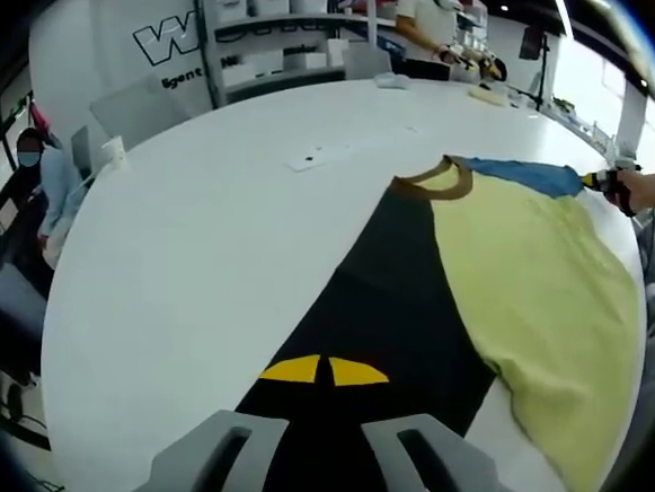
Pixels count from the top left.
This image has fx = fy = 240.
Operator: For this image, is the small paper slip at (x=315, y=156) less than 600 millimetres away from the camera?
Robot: yes
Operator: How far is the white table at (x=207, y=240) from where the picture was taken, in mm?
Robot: Looks like 221 millimetres.
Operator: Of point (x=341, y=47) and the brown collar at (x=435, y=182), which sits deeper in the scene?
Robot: I'd go with point (x=341, y=47).
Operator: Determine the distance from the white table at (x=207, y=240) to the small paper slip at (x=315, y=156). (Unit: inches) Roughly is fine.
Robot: Approximately 8 inches.
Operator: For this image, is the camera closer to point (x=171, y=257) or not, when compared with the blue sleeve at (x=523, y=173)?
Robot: yes
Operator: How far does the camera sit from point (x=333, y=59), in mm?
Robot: 1709 millimetres or so.
